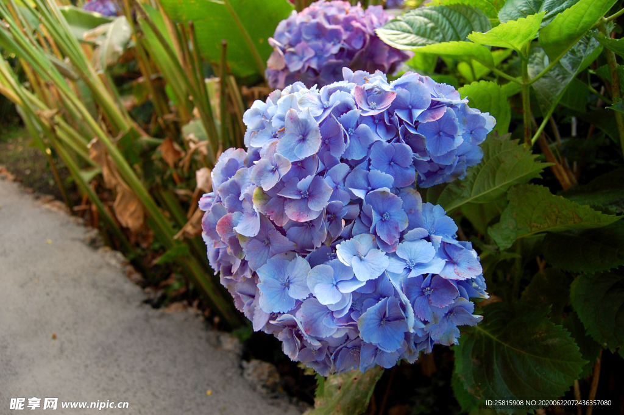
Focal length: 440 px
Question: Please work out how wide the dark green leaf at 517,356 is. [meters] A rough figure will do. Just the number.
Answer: 0.09

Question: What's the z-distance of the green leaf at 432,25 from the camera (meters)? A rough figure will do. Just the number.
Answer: 0.34

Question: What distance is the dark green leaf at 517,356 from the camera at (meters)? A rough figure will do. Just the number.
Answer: 0.32

